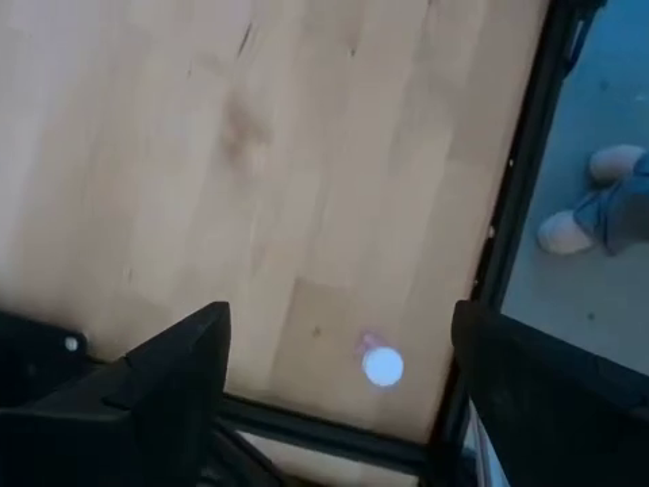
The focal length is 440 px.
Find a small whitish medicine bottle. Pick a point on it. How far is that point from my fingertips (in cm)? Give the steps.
Where the fingertips would meet: at (337, 324), depth ≈ 11.0 cm
Small whitish medicine bottle: at (381, 359), depth ≈ 30.6 cm
Forward = object depth - fingertip depth = 30.6 - 11.0 = 19.6 cm
Right of the fingertips ≈ 4.9 cm
Down from the fingertips ≈ 5.9 cm
Total distance = sqrt(forward^2 + right^2 + down^2) = sqrt(19.6^2 + 4.9^2 + 5.9^2) = 21.0 cm
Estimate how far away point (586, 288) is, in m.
1.17
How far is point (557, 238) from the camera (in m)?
1.15
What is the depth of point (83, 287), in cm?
36.6
